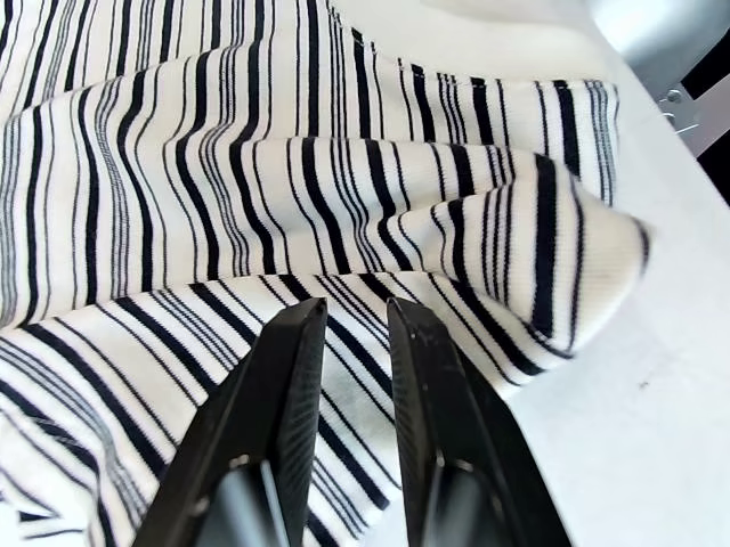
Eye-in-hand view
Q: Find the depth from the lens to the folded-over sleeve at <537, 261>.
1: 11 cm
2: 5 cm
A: 1: 11 cm
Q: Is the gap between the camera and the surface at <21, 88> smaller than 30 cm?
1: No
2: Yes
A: 2: Yes
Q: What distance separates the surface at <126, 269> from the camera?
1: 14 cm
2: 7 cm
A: 1: 14 cm
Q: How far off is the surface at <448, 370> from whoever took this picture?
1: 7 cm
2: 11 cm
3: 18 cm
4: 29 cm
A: 1: 7 cm
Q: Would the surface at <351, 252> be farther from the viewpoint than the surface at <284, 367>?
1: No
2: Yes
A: 2: Yes
